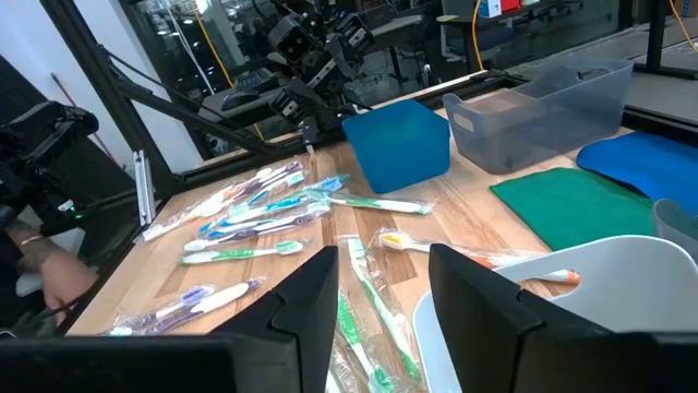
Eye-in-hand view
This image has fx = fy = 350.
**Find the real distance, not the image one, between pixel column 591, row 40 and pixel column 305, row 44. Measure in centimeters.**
457.5 centimeters.

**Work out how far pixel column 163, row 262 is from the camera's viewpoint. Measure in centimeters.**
47.9 centimeters.

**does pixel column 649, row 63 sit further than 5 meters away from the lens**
No.

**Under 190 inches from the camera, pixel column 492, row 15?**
Yes.

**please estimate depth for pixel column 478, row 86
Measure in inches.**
29.4 inches.

